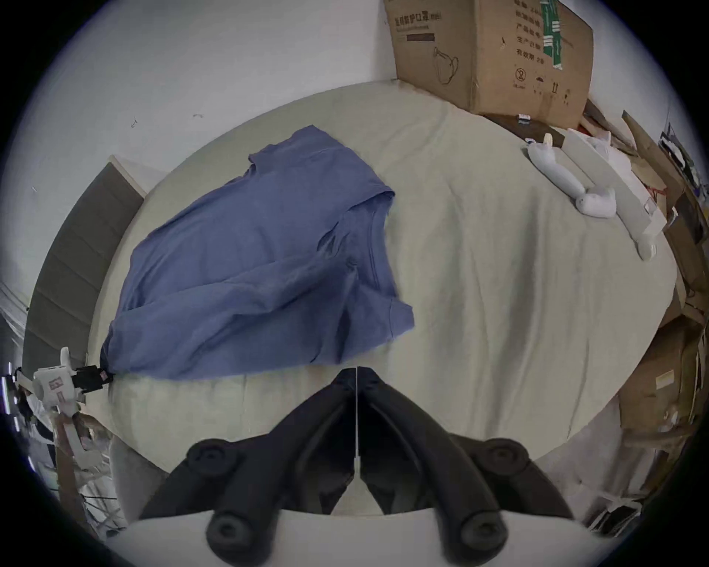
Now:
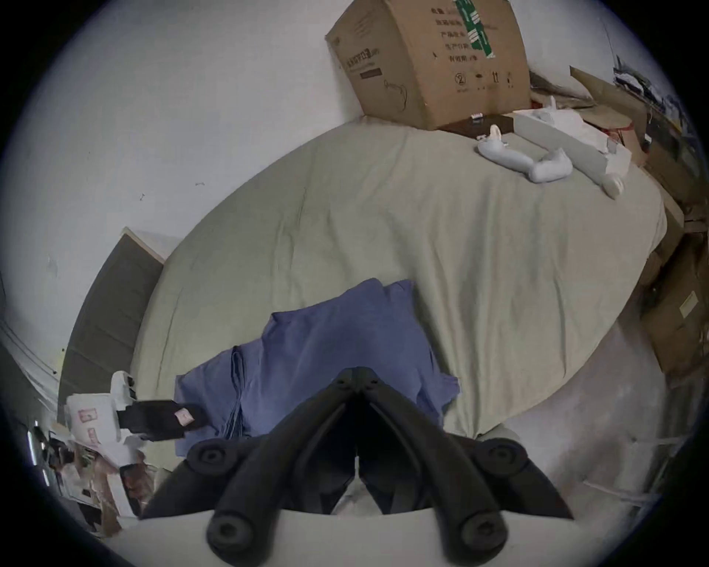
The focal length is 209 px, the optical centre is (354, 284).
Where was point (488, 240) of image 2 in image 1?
[534, 262]
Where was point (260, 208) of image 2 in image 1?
[258, 150]
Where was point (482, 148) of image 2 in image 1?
[534, 153]
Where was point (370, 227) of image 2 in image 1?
[395, 202]
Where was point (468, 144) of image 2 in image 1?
[516, 143]
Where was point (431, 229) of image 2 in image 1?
[473, 228]
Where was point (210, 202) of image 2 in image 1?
[205, 138]
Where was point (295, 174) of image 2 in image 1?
[307, 120]
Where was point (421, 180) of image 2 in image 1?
[462, 163]
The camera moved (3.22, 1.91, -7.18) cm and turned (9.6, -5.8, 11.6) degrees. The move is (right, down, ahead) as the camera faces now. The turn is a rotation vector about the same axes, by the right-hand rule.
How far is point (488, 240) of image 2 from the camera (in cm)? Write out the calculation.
Same point in image 1: (534, 262)
Lens distortion: too large to triangulate
Estimated depth ≈ 22.4 cm
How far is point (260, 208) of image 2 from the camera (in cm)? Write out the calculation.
Same point in image 1: (258, 150)
Lens distortion: too large to triangulate
Estimated depth ≈ 56.0 cm
